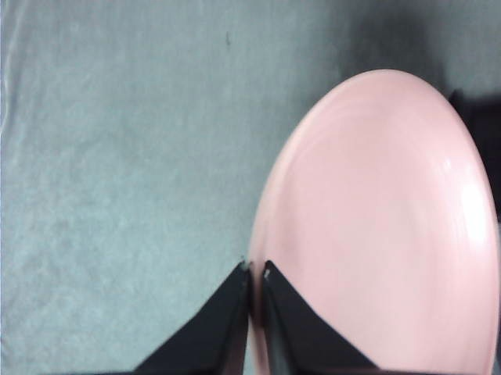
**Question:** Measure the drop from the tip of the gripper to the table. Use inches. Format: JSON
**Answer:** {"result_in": 10.3}

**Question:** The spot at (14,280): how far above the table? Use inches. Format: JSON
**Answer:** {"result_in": 0.0}

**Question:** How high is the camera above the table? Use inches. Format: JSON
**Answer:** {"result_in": 15.0}

